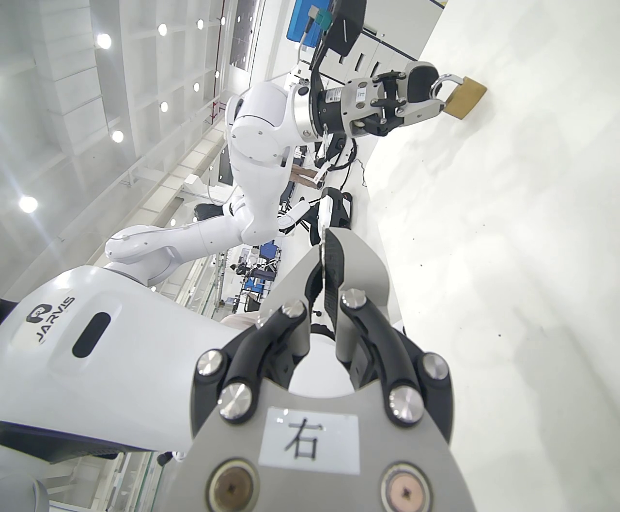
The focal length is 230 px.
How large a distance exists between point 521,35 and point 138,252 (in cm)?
74.6

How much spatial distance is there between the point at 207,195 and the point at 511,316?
7726mm

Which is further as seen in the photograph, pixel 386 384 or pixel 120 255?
pixel 120 255

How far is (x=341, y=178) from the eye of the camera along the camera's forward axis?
3.448m

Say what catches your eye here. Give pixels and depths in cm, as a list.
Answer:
- thin silver key [323, 264]: 13.5 cm
- padlock [466, 97]: 31.8 cm

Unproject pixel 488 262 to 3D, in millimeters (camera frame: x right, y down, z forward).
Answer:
(197, 22, 258)

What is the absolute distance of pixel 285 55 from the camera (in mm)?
5626

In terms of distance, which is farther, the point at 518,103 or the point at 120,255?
the point at 120,255

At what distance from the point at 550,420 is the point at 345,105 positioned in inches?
15.64

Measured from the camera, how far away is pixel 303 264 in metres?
0.130

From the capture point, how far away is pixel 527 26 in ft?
0.856

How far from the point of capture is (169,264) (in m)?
0.563

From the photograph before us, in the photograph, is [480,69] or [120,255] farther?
[120,255]

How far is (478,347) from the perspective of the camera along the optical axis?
0.243 meters

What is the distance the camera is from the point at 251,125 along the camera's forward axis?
33.8cm

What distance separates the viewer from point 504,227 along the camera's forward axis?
247 mm

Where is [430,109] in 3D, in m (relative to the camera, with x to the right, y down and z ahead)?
(0.158, -0.179, 0.308)

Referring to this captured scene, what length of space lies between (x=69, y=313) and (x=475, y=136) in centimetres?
62.1
